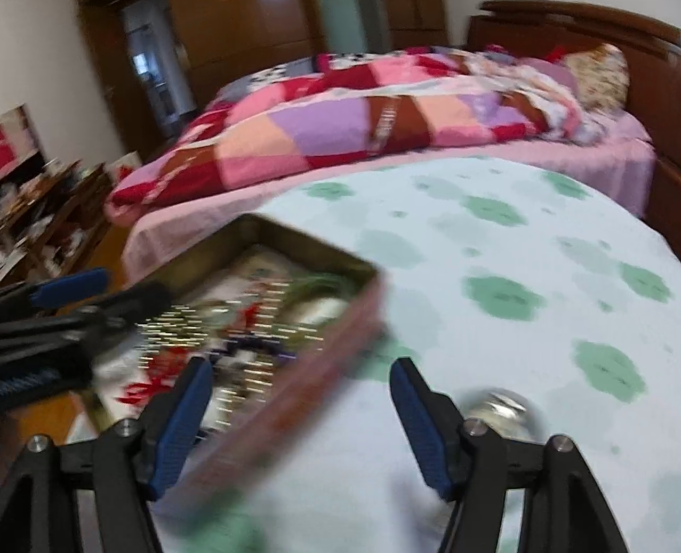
For pixel 303,59 and pixel 466,108, which is farther from the camera?
=> pixel 303,59
How far off is pixel 78,257 from whoever took this picture? Report lengths in inches. No need to be exact.
=> 57
How far is pixel 219,488 away from pixel 363,326? Report lengths in inches. No need to be exact.
=> 5
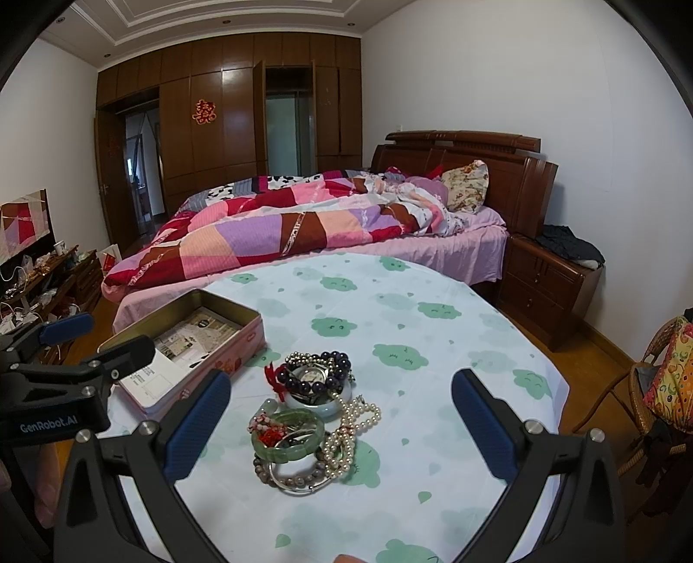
For pixel 146,231 and pixel 478,182, which is farther from the camera?
=> pixel 146,231
How far off is pixel 500,335 from whoever took this picture? Report lengths in inches. No need to be exact.
=> 13
How far is pixel 146,231 away from pixel 478,182? Report lengths in inches. No need to be exact.
=> 175
